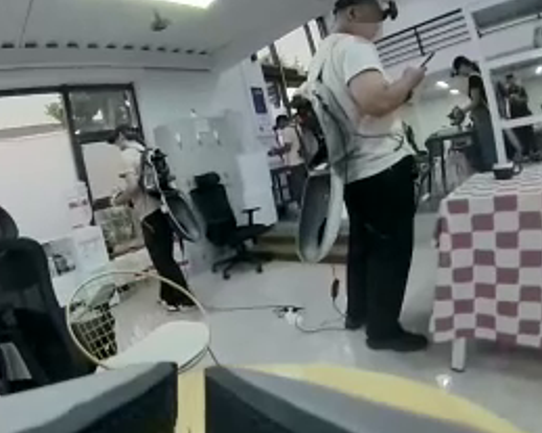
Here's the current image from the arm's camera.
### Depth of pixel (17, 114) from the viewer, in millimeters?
2958 mm

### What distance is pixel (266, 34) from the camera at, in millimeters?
4039 mm

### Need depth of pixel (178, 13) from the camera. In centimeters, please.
322.6 cm

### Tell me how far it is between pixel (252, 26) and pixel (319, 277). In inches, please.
134.6 in

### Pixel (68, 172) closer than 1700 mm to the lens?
No

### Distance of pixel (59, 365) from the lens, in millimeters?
954 mm

